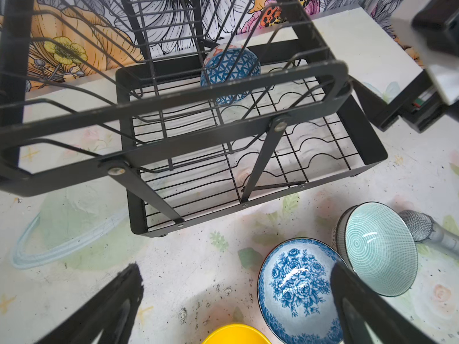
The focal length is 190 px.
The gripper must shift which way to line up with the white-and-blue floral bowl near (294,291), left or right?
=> Right.
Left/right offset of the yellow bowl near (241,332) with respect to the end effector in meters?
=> 0.007 metres to the right.
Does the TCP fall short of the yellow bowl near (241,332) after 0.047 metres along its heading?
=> Yes.
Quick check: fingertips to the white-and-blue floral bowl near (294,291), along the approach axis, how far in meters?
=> 0.109 metres.
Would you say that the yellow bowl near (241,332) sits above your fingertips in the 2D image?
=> No.
